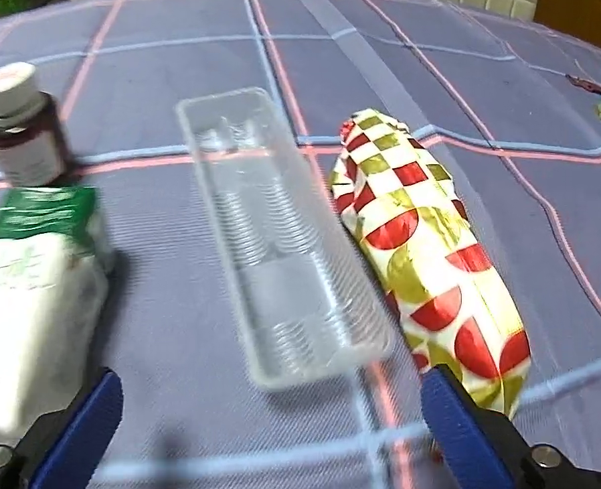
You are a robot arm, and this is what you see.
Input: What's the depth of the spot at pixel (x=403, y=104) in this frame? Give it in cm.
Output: 28.0 centimetres.
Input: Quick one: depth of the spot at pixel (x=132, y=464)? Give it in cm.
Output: 12.3 centimetres.
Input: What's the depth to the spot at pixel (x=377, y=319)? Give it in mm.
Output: 173 millimetres.
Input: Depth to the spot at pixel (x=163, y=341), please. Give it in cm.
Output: 15.5 centimetres.
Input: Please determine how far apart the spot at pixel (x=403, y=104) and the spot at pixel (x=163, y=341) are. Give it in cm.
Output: 22.7 centimetres.
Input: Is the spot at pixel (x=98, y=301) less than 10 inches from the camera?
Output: Yes.
